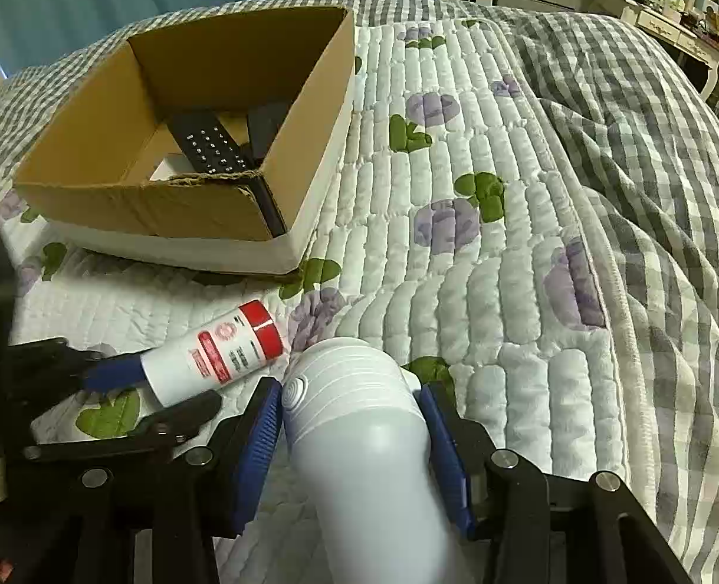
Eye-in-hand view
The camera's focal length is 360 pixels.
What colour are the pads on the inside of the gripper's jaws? The pads on the gripper's jaws are blue.
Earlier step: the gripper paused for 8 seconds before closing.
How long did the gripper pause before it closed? The gripper paused for 8 seconds before closing.
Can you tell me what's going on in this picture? A black gripper holds a white bottle-like container over a quilted, flower-patterned bed cover, with a smaller red-and-white container and an open cardboard box nearby.
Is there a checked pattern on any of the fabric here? Yes, there is.
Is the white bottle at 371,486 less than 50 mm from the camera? No.
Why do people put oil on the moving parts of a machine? Oil reduces friction, so the parts move smoothly and wear out more slowly.
